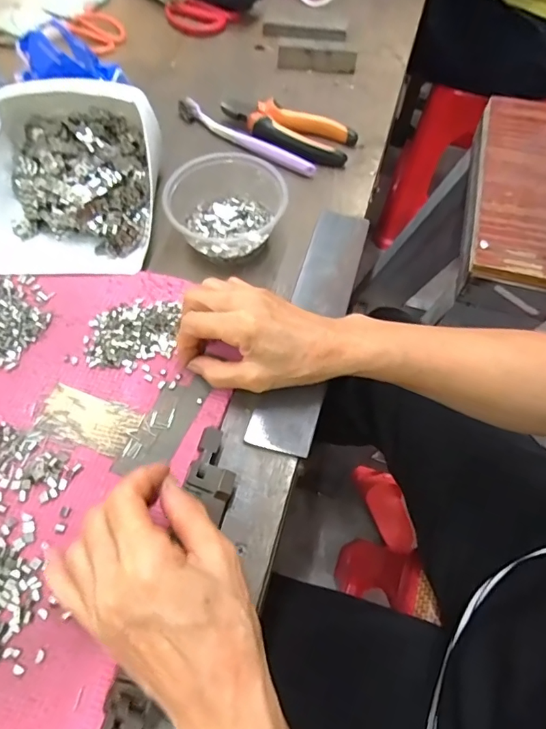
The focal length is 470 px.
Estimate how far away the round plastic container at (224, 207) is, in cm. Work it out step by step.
Opposite edges: (161, 203), (288, 203)
Actual size parallel to the image plane ~ 11.7 cm
Size in the image = 288 - 161 = 127 px
Distance from the camera = focal length * actual size / size in the image = 470 * 11.7 / 127 = 43.3 cm
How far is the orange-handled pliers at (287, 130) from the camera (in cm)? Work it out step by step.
Opposite edges: (220, 103), (347, 160)
Actual size parallel to the image plane ~ 15.2 cm
Size in the image = sqrt((347 - 220)**2 + (160 - 103)**2) = 139 px
Distance from the camera = focal length * actual size / size in the image = 470 * 15.2 / 139 = 51.4 cm
